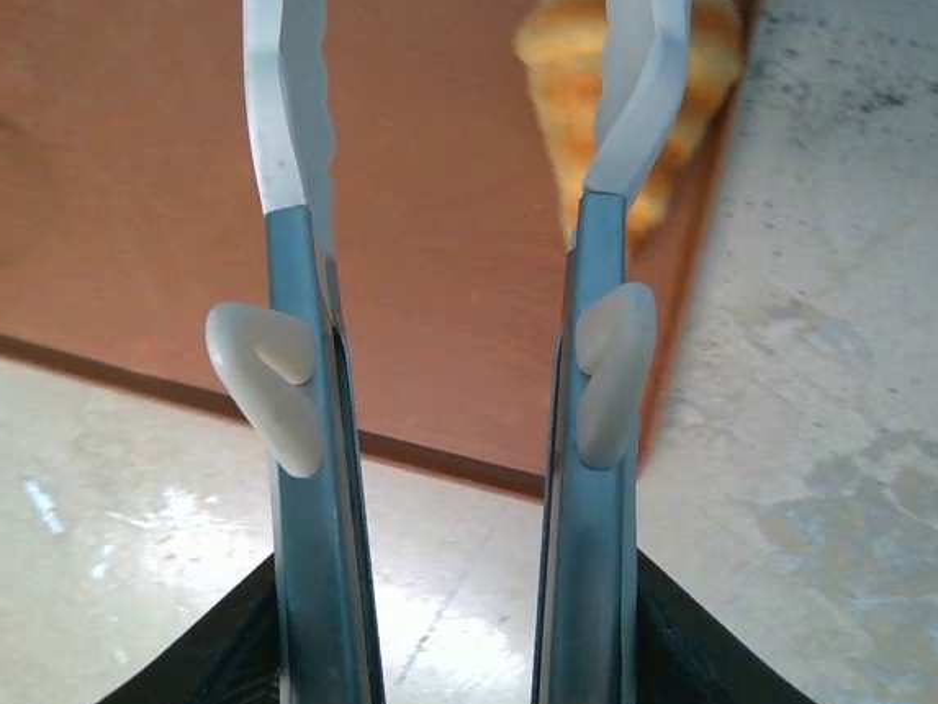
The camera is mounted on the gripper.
(1) From the gripper, is the golden ridged toy croissant at x=560, y=41 toward the left or right edge of the image?
Solution: Right
(2) Should the gripper be moved down or up in the picture so that it moves away from the golden ridged toy croissant at x=560, y=41?
Solution: Down
(3) In the direction the gripper is pointing, would moving 16in take the fingertips beyond the golden ridged toy croissant at x=560, y=41?
Solution: Yes
